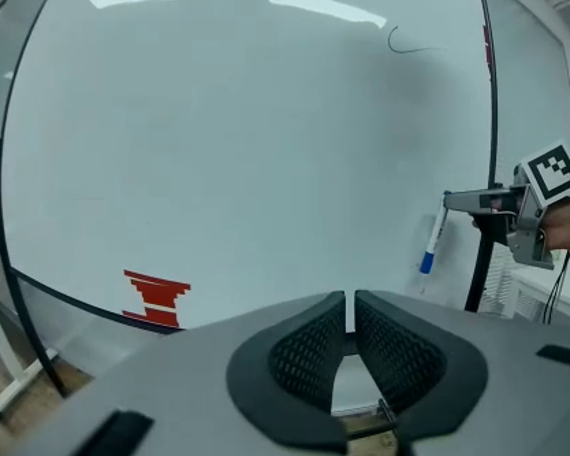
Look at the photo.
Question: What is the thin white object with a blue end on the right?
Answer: A marker

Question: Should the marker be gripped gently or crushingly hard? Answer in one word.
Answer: Gently

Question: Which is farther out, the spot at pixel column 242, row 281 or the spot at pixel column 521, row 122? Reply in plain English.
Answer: Comparing how far the spot at pixel column 242, row 281 and the spot at pixel column 521, row 122 are from the camera, the farther is the spot at pixel column 521, row 122.

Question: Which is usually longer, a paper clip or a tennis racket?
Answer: A tennis racket

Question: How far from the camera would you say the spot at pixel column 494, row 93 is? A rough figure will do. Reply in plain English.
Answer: From where the picture was taken, the spot at pixel column 494, row 93 is about 0.24 metres away.

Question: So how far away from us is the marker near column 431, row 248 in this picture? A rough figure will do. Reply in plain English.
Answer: The marker near column 431, row 248 is at a depth of 0.29 metres.

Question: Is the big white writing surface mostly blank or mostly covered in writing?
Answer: Mostly blank

